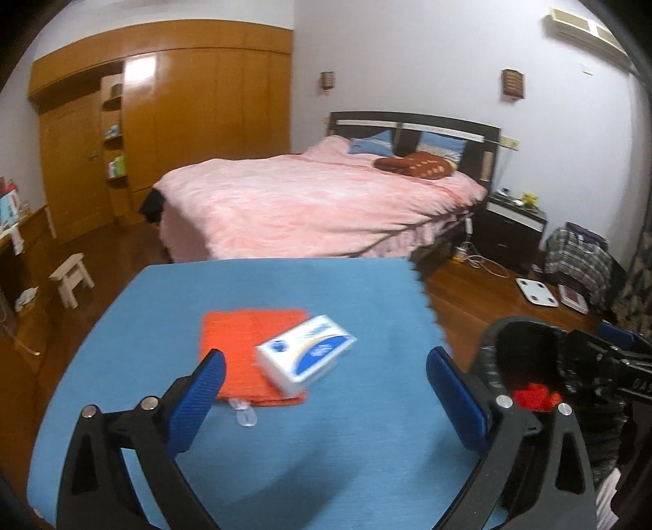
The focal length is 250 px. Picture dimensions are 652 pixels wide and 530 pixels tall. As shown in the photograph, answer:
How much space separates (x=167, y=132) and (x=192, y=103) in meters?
0.450

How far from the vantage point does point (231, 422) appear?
21.7 centimetres

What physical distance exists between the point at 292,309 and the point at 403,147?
2.196 m

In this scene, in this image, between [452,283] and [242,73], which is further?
[242,73]

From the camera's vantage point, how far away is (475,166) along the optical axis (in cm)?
163.2

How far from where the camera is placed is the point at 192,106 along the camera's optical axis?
2.069m

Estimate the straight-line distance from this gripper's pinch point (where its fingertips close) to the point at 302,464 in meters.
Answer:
0.150

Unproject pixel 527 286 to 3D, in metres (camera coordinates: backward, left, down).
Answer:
(-1.289, -1.364, 0.059)

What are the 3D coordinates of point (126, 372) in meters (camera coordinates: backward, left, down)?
(-0.243, 0.273, 0.129)

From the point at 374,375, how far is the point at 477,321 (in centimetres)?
105.3

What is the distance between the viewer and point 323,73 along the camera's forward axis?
2265 mm

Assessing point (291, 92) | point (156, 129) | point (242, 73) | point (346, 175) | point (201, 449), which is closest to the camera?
point (201, 449)

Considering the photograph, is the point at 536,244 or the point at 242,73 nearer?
the point at 536,244

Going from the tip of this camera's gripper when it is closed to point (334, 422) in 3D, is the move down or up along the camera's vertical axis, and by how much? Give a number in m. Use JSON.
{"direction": "down", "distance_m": 0.113}

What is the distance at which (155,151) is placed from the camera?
2044 mm

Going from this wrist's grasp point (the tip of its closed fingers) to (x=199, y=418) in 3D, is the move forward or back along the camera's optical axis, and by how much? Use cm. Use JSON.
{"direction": "back", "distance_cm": 5.6}

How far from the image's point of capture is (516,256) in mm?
1419

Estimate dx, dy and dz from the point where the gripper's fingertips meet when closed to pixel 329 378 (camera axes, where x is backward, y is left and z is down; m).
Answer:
(-0.144, -0.004, 0.082)

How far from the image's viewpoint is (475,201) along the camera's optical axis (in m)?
1.521

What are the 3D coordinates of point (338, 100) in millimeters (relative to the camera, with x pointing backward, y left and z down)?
(-2408, -152, -2087)

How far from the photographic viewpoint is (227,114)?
244.0 centimetres

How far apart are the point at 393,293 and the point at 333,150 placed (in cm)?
216.8

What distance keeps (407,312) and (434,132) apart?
6.914ft

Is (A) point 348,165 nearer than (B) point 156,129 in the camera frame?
Yes

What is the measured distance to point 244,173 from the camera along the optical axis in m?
1.279

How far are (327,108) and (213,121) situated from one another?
4.612 ft

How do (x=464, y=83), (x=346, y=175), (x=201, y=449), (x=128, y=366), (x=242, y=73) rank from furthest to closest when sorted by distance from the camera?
1. (x=242, y=73)
2. (x=464, y=83)
3. (x=346, y=175)
4. (x=128, y=366)
5. (x=201, y=449)
